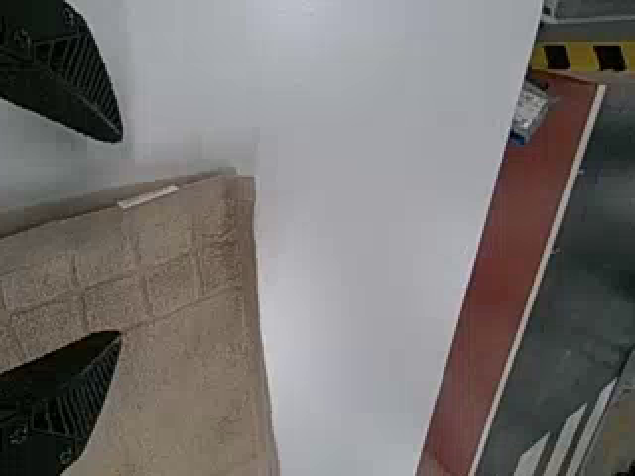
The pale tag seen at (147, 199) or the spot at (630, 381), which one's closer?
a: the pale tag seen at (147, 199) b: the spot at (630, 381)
a
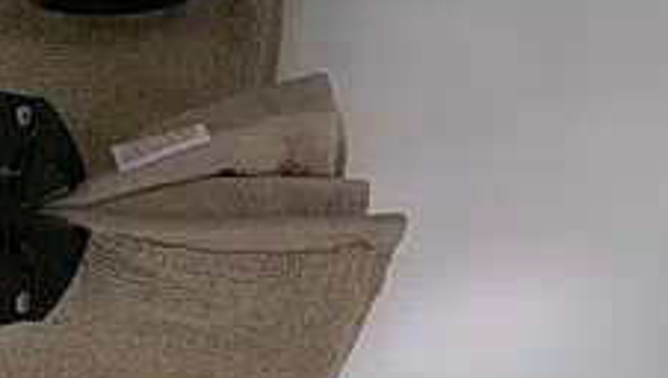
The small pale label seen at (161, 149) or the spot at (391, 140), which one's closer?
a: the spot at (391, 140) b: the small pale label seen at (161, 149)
b
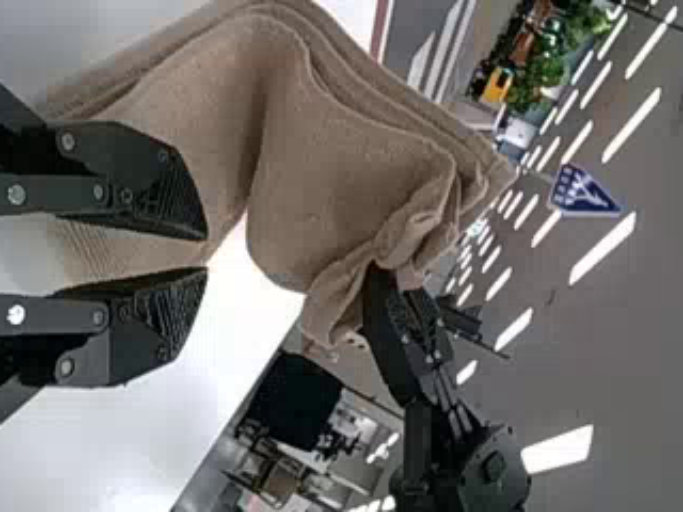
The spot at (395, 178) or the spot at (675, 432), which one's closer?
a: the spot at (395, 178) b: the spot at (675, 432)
a
